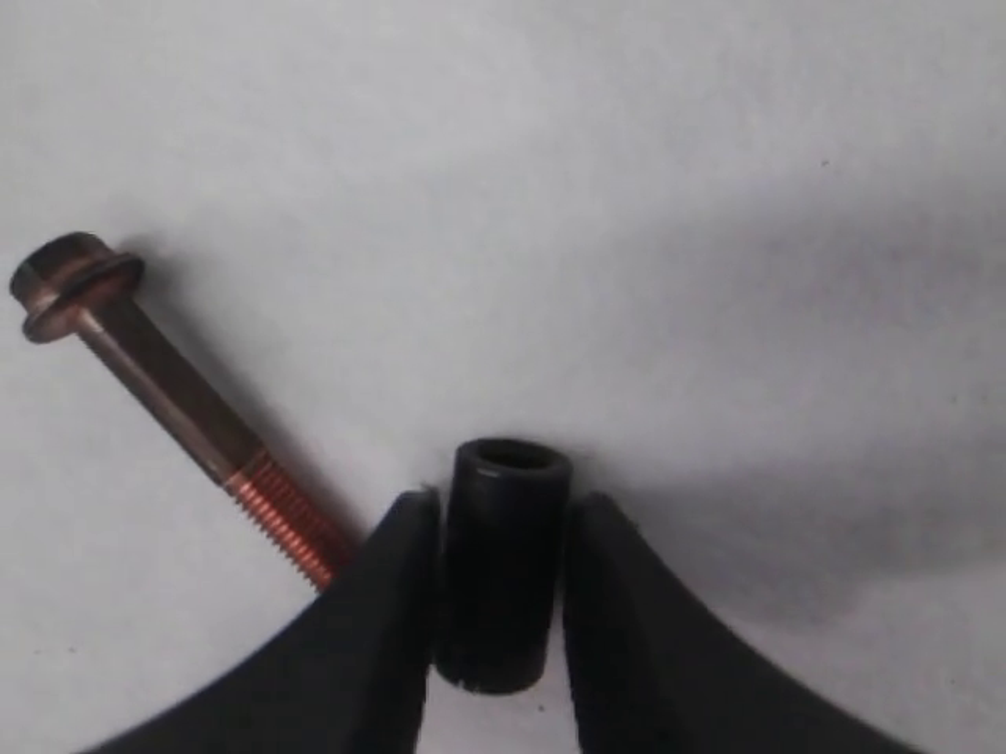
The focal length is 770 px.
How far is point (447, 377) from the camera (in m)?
0.12
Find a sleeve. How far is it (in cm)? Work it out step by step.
Pixel: (505, 575)
Endpoints: (482, 693), (516, 440)
Size in pixels = √((516 − 482)² + (693 − 440)²) = 255 px
Actual size ≈ 3.6 cm
Depth = focal length × actual size ÷ size in pixels = 770 × 3.6 ÷ 255 = 10.9 cm
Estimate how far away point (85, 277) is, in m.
0.11
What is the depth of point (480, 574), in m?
0.11
